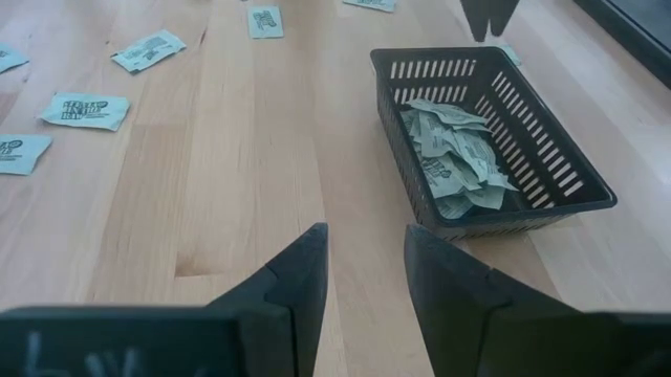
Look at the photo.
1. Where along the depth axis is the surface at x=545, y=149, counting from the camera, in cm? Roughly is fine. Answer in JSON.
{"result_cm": 23}
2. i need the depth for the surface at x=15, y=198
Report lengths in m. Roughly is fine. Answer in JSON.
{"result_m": 0.22}
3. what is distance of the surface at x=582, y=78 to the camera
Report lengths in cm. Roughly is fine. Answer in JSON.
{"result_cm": 36}
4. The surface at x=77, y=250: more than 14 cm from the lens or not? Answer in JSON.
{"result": true}
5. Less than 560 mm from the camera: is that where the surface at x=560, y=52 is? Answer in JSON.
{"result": true}
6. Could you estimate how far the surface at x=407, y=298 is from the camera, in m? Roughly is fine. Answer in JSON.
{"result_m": 0.20}
